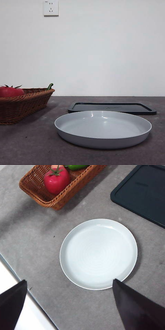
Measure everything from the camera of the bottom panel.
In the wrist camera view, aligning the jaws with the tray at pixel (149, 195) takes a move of twenty-one centimetres to the right and five centimetres up.
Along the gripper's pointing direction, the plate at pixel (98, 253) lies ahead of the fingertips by twenty-five centimetres.
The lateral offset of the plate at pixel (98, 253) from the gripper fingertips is seven centimetres to the right.
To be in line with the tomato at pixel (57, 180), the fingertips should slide four centimetres to the left.
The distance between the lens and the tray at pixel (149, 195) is forty-one centimetres.
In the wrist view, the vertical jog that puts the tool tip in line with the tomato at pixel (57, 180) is nine centimetres up.
